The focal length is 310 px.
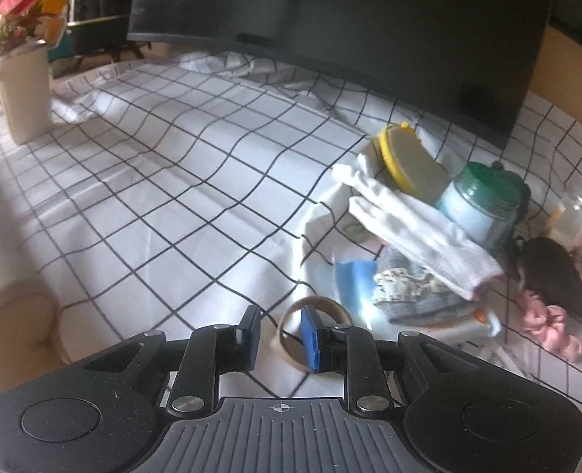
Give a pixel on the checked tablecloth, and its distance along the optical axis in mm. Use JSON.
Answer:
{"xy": [178, 195], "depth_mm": 281}

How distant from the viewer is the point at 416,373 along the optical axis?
0.071 meters

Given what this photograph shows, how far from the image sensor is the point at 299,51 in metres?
0.397

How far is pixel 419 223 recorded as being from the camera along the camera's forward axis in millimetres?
234

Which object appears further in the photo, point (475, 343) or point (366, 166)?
point (366, 166)

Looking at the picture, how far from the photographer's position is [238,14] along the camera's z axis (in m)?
0.405

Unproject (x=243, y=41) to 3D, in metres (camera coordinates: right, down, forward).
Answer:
(-0.074, -0.310, 0.428)

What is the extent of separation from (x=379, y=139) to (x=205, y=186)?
7.74 inches

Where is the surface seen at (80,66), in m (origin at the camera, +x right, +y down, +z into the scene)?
(-0.549, -0.450, 0.599)

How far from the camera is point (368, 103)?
1.482 ft

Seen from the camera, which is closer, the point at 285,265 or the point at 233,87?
the point at 285,265

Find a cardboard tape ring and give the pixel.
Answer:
(340, 312)

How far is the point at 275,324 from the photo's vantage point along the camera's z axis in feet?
0.646

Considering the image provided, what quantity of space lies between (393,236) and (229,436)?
0.660ft

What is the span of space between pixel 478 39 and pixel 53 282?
48.0 centimetres

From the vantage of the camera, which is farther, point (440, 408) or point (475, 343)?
point (475, 343)

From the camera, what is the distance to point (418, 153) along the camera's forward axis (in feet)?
1.177

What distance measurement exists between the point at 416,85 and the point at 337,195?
0.205 m

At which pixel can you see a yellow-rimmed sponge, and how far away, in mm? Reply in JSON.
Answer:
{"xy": [409, 161], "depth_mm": 333}

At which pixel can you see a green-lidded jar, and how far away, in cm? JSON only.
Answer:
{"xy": [485, 207], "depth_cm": 23.6}

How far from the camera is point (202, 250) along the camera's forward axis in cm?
23.8
